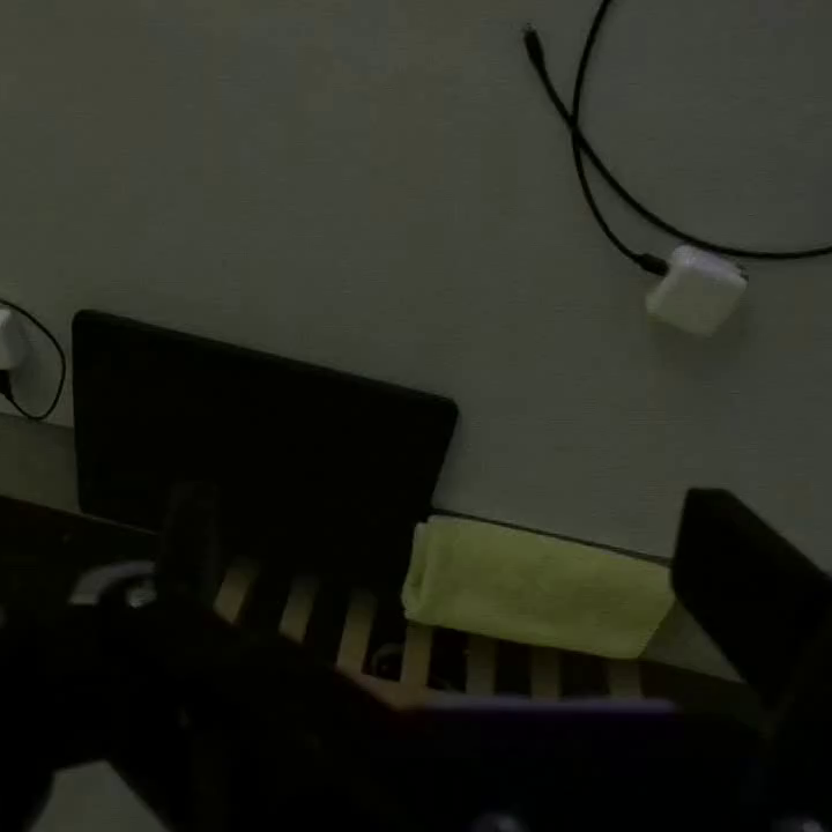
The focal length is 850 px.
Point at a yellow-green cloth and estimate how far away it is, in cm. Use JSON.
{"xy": [513, 585], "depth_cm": 68.7}
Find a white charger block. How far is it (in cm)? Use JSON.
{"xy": [693, 298], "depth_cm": 52.3}
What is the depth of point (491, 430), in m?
0.659
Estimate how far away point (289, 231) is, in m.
0.601
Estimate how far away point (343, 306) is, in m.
0.625
